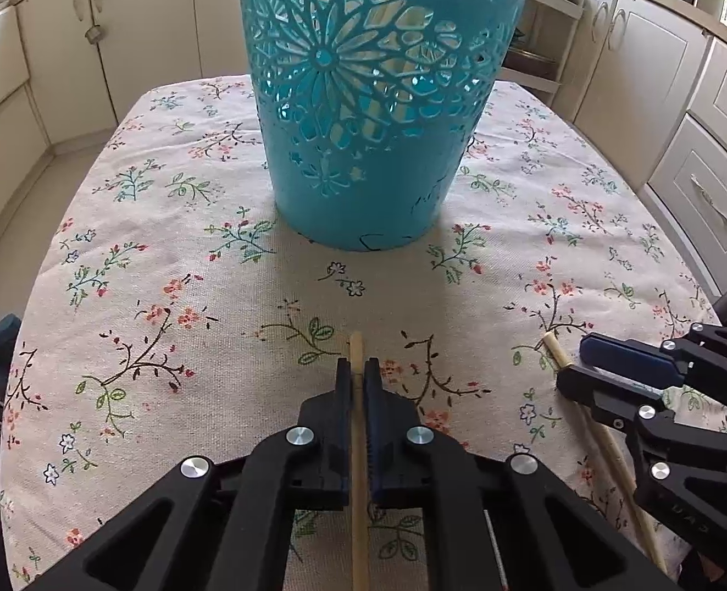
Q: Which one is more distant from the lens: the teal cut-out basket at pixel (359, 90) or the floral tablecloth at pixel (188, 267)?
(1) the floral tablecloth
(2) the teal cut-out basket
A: 1
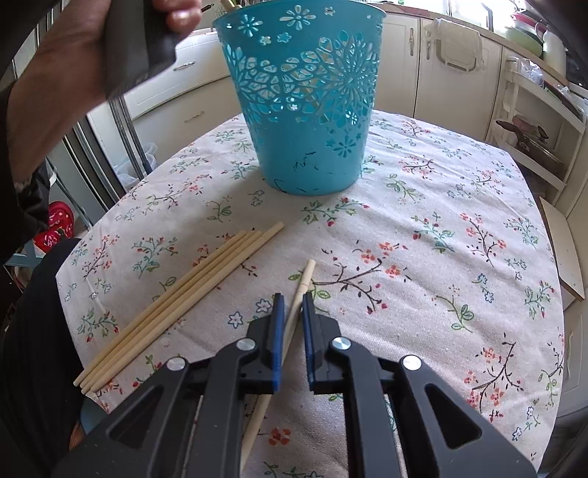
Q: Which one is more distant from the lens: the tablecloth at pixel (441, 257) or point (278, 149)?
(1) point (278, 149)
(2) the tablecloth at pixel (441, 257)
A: 1
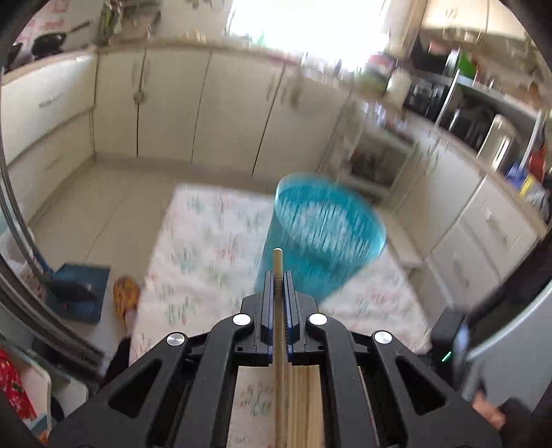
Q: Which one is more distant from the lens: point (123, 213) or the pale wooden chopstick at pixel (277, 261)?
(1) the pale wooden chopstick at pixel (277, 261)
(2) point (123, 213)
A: 2
